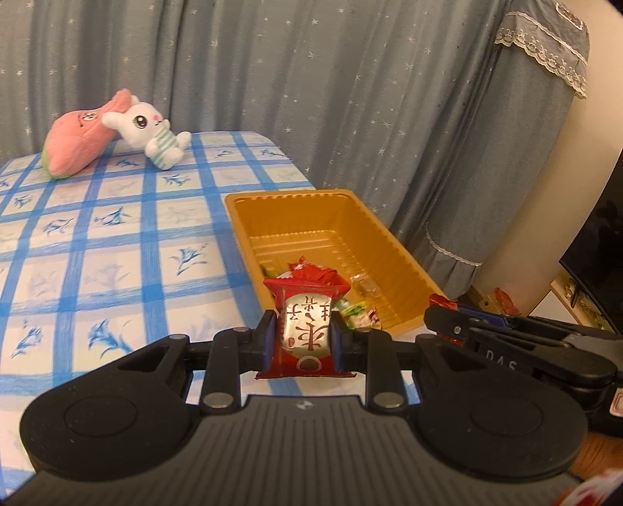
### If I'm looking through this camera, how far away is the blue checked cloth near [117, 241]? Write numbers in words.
Thirty-seven centimetres

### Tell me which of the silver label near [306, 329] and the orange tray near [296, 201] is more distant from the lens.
The orange tray

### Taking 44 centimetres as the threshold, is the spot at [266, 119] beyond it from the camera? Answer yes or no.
Yes

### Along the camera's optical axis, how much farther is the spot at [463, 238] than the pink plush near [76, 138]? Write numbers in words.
Seventy-seven centimetres

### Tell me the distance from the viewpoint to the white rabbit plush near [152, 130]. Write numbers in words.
Forty-eight centimetres

